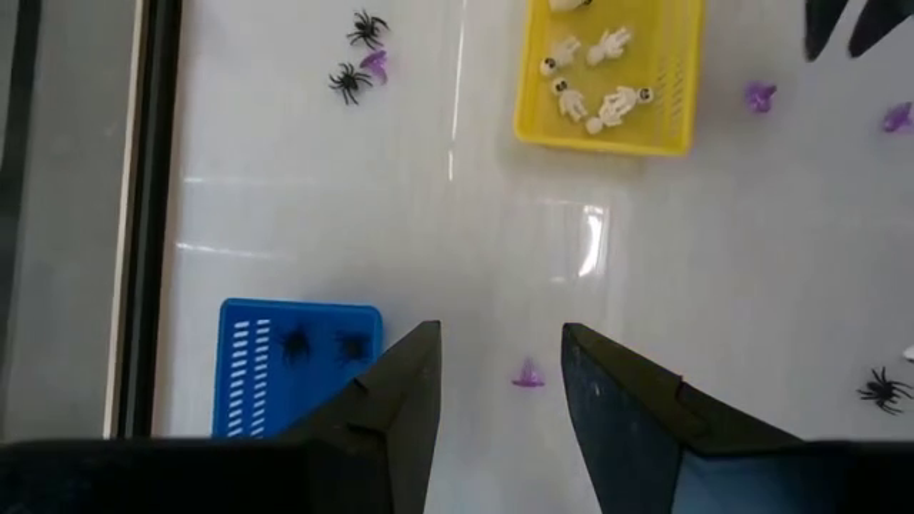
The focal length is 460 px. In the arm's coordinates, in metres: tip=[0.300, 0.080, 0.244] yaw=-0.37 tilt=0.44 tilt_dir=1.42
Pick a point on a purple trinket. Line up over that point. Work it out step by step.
Purple trinket: pixel (531, 374)
Where the gripper would land: (508, 311)
Offset right in the image ≈ 0.017 m
Offset up in the image ≈ -0.048 m
Image right, in the arm's axes = (cos(yaw), sin(yaw)) = (cos(-0.37), sin(-0.37)) = (0.932, -0.362)
Image up, in the arm's axes = (-sin(yaw), cos(yaw)) = (0.362, 0.932)
Move = offset right × image right + offset up × image up = 0.017 × (0.932, -0.362) + (-0.048) × (0.362, 0.932) = (-0.002, -0.051) m
Goal = tip + move = (0.300, 0.080) + (-0.002, -0.051) = (0.298, 0.029) m
Distance to move = √((-0.002)² + (-0.051)²) = 0.051 m
Lined up before the move (within 0.02 m)? 0.051 ≥ 0.02, so no
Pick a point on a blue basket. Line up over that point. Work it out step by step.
Blue basket: pixel (299, 379)
Where the gripper would land: (508, 311)
Offset right in the image ≈ -0.164 m
Offset up in the image ≈ -0.052 m
Image right, in the arm's axes = (cos(yaw), sin(yaw)) = (cos(-0.37), sin(-0.37)) = (0.932, -0.362)
Image up, in the arm's axes = (-sin(yaw), cos(yaw)) = (0.362, 0.932)
Move = offset right × image right + offset up × image up = -0.164 × (0.932, -0.362) + (-0.052) × (0.362, 0.932) = (-0.172, 0.011) m
Goal = tip + move = (0.300, 0.080) + (-0.172, 0.011) = (0.128, 0.091) m
Distance to move = √((-0.172)² + 0.011²) = 0.172 m
Lined up before the move (within 0.02 m)? 0.172 ≥ 0.02, so no
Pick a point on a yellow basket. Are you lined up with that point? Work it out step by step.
Yellow basket: pixel (614, 72)
Where the gripper would land: (508, 311)
Offset right in the image ≈ 0.082 m
Offset up in the image ≈ 0.181 m
Image right, in the arm's axes = (cos(yaw), sin(yaw)) = (cos(-0.37), sin(-0.37)) = (0.932, -0.362)
Image up, in the arm's axes = (-sin(yaw), cos(yaw)) = (0.362, 0.932)
Move = offset right × image right + offset up × image up = 0.082 × (0.932, -0.362) + 0.181 × (0.362, 0.932) = (0.142, 0.139) m
Goal = tip + move = (0.300, 0.080) + (0.142, 0.139) = (0.442, 0.219) m
Distance to move = √(0.142² + 0.139²) = 0.199 m
Lined up (within 0.02 m)? 0.199 ≥ 0.02, so no
